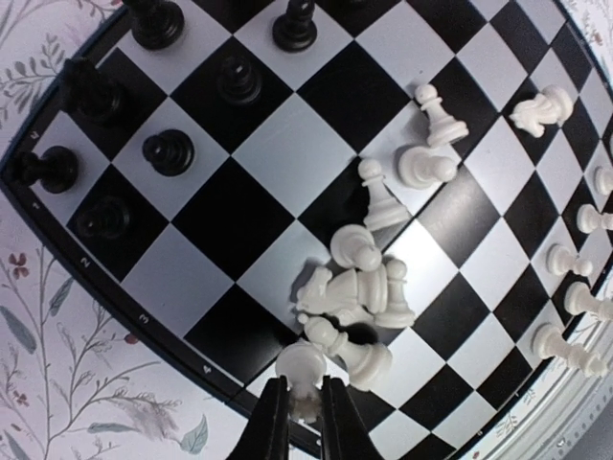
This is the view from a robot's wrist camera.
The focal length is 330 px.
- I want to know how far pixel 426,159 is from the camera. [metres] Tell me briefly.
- Measured from the camera, pixel 426,159 is 0.106 m away.
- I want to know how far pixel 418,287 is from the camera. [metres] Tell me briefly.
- Measured from the camera, pixel 418,287 is 0.123 m away.
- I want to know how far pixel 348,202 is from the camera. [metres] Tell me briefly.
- Measured from the camera, pixel 348,202 is 0.115 m away.
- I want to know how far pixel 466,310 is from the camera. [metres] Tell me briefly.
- Measured from the camera, pixel 466,310 is 0.129 m away.
